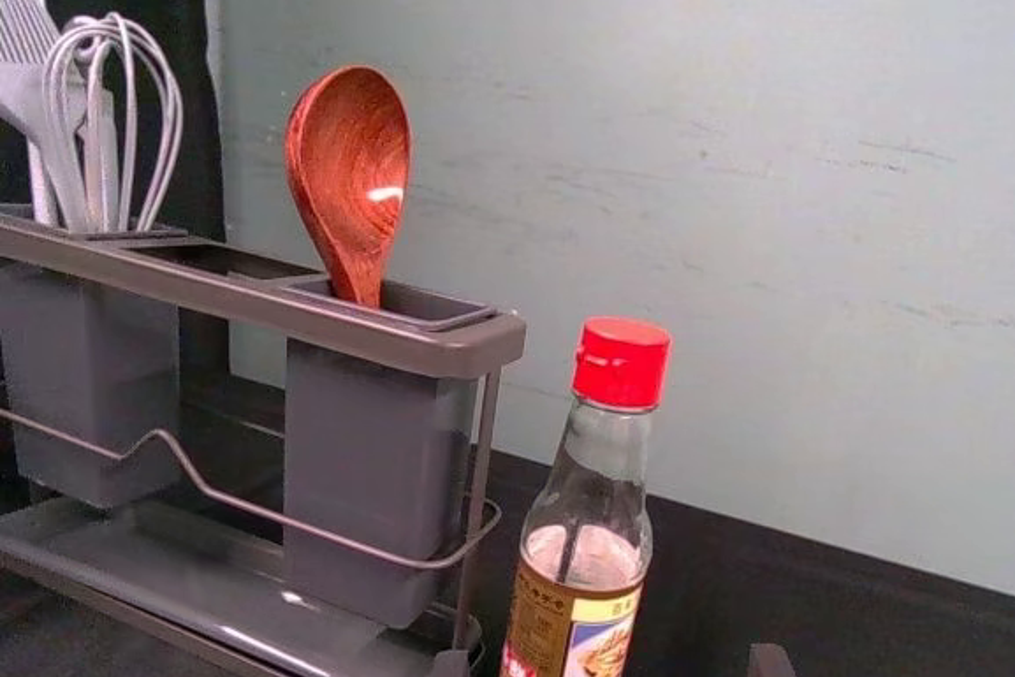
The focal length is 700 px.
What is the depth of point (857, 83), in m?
0.651
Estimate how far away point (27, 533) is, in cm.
32.8
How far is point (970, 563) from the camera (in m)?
0.747
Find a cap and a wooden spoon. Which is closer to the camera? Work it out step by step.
Cap: at (623, 352), depth ≈ 21.0 cm
Wooden spoon: at (349, 132), depth ≈ 25.4 cm
Depths: 21.0 < 25.4
Closer: cap
